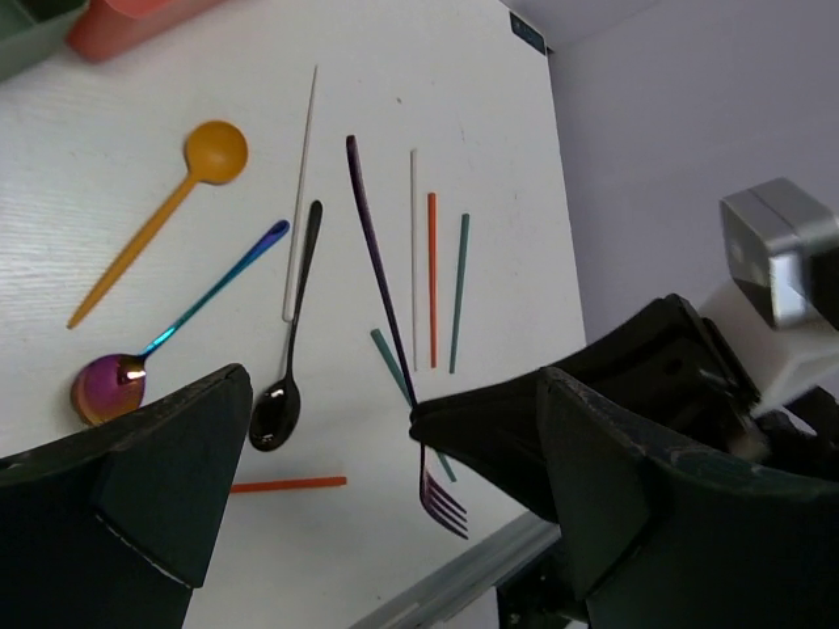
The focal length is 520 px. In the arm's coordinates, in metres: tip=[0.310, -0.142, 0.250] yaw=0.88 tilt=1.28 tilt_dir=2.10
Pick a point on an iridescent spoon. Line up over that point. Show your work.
Iridescent spoon: at (112, 387)
Going straight down, the gripper lands at: (99, 408)
Error right in the image ≈ -0.003 m
Error up in the image ≈ 0.010 m
Image right, in the arm's axes = (cos(yaw), sin(yaw)) = (cos(0.88), sin(0.88)) = (0.637, 0.771)
Image up, in the arm's axes = (-sin(yaw), cos(yaw)) = (-0.771, 0.637)
Move = error right × image right + error up × image up = -0.003 × (0.637, 0.771) + 0.010 × (-0.771, 0.637) = (-0.010, 0.004) m
Target = tip + move = (0.310, -0.142) + (-0.010, 0.004) = (0.300, -0.138) m
Distance to move = √((-0.010)² + 0.004²) = 0.011 m
Lined up already (within 0.02 m)? 0.011 < 0.02, so yes
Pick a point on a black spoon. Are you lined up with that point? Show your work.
Black spoon: at (279, 406)
Going straight down, the gripper lands at: (99, 408)
Error right in the image ≈ 0.122 m
Error up in the image ≈ 0.008 m
Image right, in the arm's axes = (cos(yaw), sin(yaw)) = (cos(0.88), sin(0.88)) = (0.637, 0.771)
Image up, in the arm's axes = (-sin(yaw), cos(yaw)) = (-0.771, 0.637)
Move = error right × image right + error up × image up = 0.122 × (0.637, 0.771) + 0.008 × (-0.771, 0.637) = (0.072, 0.099) m
Target = tip + move = (0.310, -0.142) + (0.072, 0.099) = (0.382, -0.043) m
Distance to move = √(0.072² + 0.099²) = 0.122 m
Lined up (within 0.02 m)? 0.122 ≥ 0.02, so no
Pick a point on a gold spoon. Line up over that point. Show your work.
Gold spoon: at (198, 171)
Going straight down, the gripper lands at: (99, 408)
Error right in the image ≈ 0.037 m
Error up in the image ≈ 0.166 m
Image right, in the arm's axes = (cos(yaw), sin(yaw)) = (cos(0.88), sin(0.88)) = (0.637, 0.771)
Image up, in the arm's axes = (-sin(yaw), cos(yaw)) = (-0.771, 0.637)
Move = error right × image right + error up × image up = 0.037 × (0.637, 0.771) + 0.166 × (-0.771, 0.637) = (-0.104, 0.134) m
Target = tip + move = (0.310, -0.142) + (-0.104, 0.134) = (0.206, -0.008) m
Distance to move = √((-0.104)² + 0.134²) = 0.170 m
Lined up already (within 0.02 m)? 0.170 ≥ 0.02, so no
